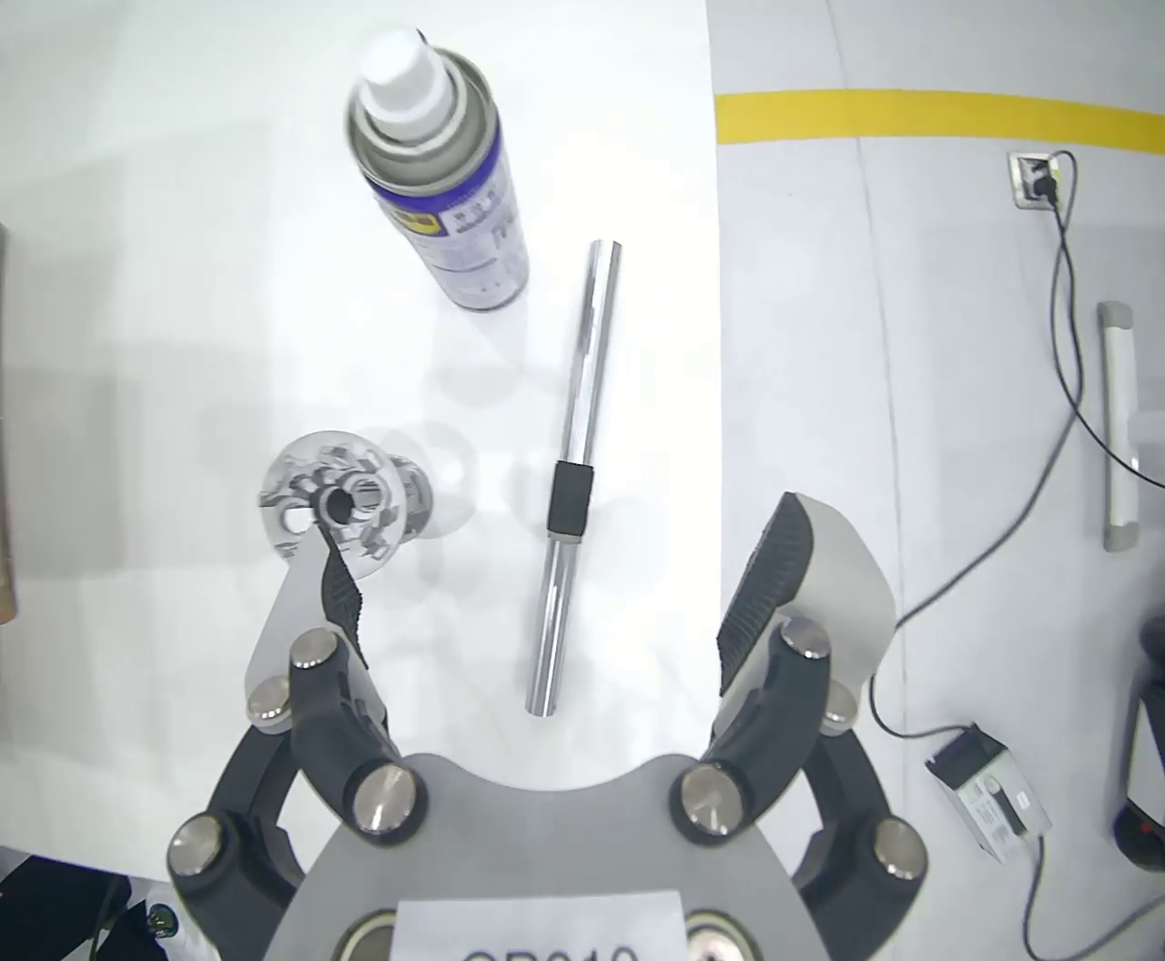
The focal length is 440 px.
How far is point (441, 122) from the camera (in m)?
0.113
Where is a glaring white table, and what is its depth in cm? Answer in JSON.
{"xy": [165, 273], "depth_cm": 21.9}
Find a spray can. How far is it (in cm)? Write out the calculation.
Location: (446, 182)
Edges: (369, 185), (506, 157)
Span in pixels = sqrt((506 - 369)^2 + (185 - 157)^2) = 140 px
Actual span: about 4.3 cm
Depth = focal length * actual span / span in pixels = 440 * 4.3 / 140 = 13.5 cm
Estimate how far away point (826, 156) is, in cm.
77.3
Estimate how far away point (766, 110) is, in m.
0.774
